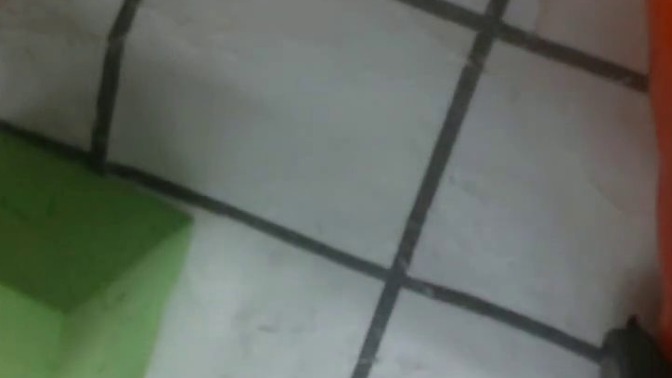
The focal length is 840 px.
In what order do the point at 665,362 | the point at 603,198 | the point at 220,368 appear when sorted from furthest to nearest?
the point at 220,368, the point at 603,198, the point at 665,362

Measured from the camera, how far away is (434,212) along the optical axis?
12.5 cm

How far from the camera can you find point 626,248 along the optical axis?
0.393 ft

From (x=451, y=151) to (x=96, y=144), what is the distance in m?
0.055

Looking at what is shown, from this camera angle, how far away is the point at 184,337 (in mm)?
141

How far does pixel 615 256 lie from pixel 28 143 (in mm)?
91

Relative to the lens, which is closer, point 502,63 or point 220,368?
point 502,63

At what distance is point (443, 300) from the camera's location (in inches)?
5.07

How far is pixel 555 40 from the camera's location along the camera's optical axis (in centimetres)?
11.5

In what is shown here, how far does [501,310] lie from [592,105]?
3.4 centimetres

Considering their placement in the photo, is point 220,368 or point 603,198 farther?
point 220,368

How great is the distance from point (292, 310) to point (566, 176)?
48 mm

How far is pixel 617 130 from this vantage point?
0.116 metres

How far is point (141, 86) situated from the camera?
0.131m

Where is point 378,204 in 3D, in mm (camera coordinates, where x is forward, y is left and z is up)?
(127, -6, -2)

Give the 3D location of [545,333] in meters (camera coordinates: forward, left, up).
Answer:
(0.126, -0.032, -0.022)

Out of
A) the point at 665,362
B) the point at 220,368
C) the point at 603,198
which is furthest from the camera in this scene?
the point at 220,368

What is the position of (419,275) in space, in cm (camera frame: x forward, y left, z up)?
(12.9, -1.3, -1.3)

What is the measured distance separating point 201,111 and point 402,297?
42 mm

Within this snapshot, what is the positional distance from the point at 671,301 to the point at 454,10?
0.049 meters

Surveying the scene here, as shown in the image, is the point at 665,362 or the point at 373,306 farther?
the point at 373,306

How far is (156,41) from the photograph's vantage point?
0.128 meters

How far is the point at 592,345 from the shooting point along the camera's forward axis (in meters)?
0.125
